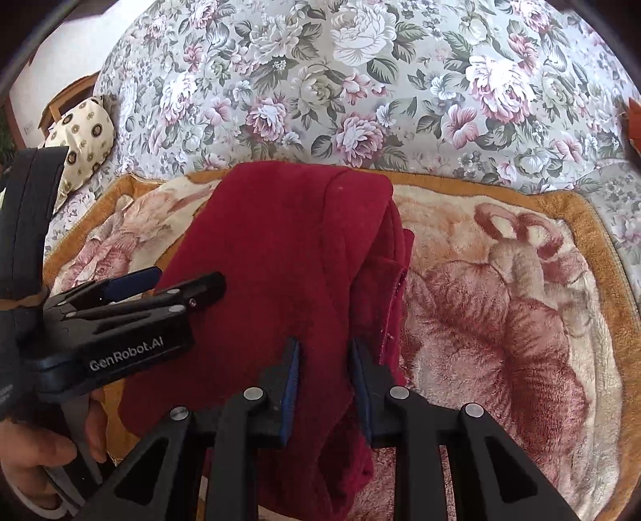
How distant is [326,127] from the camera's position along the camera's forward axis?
0.322m

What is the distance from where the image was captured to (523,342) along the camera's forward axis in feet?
0.474

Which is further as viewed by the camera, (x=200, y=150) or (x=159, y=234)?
(x=200, y=150)

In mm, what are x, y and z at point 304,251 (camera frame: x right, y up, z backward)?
(-10, 18, -134)

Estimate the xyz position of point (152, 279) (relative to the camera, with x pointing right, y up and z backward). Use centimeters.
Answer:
(-15.2, 0.4, -18.3)

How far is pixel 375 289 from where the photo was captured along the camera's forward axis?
119mm

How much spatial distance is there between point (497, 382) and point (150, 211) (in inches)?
21.42

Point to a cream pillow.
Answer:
[82, 132]

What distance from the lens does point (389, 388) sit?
0.252 ft

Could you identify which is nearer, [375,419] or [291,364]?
[375,419]

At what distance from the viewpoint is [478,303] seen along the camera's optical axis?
0.175 meters

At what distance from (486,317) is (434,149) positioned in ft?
0.852

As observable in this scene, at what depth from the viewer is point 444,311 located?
0.177 metres

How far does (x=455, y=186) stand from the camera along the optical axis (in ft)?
0.962

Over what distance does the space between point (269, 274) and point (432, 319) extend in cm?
12.6

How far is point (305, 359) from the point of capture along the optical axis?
0.343ft

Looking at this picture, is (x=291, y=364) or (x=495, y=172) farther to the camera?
(x=495, y=172)
